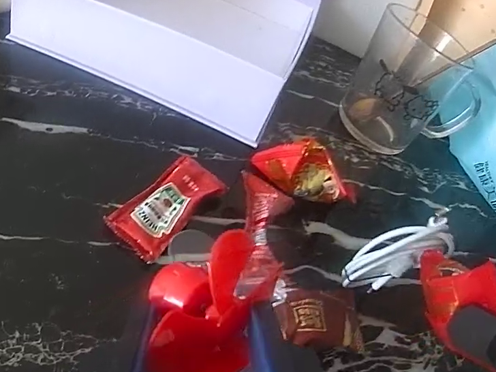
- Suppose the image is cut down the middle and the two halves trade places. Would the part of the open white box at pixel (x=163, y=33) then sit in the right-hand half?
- Yes.
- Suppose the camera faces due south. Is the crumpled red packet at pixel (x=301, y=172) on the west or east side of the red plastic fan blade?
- West.
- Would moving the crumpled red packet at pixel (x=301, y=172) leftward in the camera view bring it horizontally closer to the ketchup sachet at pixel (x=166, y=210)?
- Yes.
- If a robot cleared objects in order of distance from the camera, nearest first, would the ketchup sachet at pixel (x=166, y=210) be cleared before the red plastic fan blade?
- No.
